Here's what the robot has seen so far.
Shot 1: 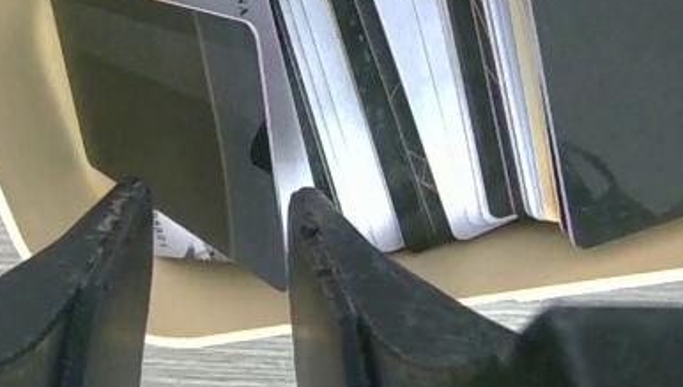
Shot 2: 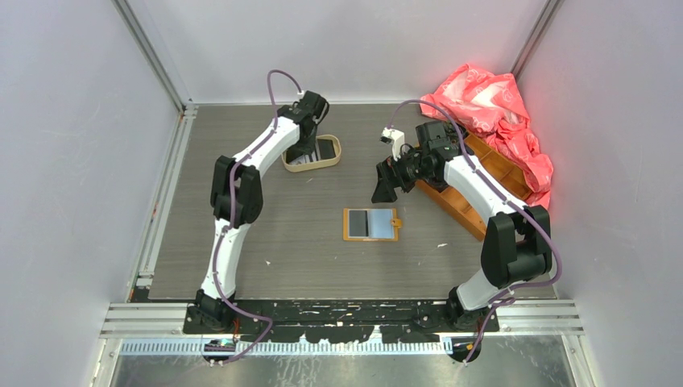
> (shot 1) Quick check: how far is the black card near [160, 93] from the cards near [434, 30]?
About 5.8cm.
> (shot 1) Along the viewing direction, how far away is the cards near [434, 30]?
About 15.7cm.
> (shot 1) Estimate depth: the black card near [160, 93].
About 15.8cm.
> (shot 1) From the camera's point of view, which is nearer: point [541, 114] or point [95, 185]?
Point [541, 114].
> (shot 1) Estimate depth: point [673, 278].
About 16.2cm.
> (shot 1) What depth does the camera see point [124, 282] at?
About 10.8cm.
